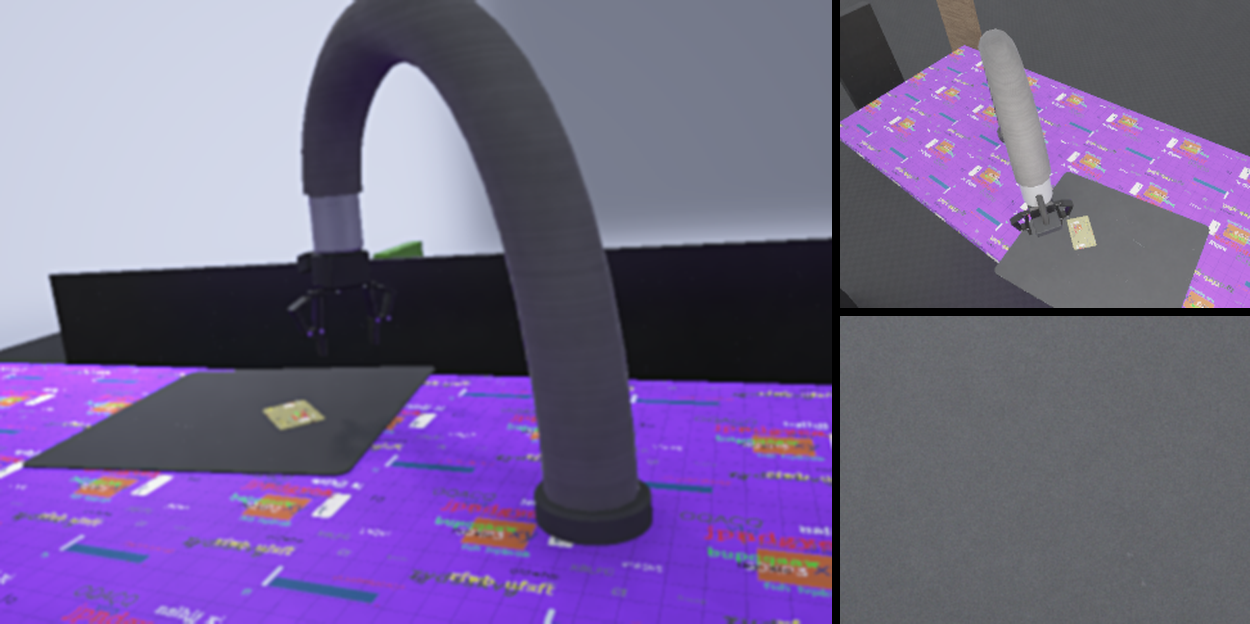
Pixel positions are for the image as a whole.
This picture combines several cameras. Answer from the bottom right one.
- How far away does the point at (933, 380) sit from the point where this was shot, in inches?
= 6.0
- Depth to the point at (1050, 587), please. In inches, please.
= 6.7
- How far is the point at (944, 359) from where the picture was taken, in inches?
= 6.0
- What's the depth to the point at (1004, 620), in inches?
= 6.8
